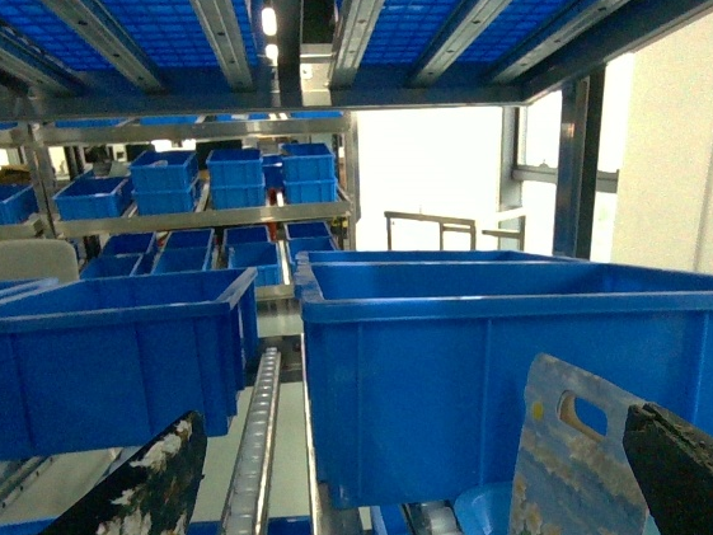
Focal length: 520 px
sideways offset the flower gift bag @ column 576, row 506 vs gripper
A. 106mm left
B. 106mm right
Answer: B
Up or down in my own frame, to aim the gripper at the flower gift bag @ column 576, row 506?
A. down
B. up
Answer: A
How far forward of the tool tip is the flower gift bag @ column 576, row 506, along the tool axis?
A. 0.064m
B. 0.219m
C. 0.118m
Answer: C
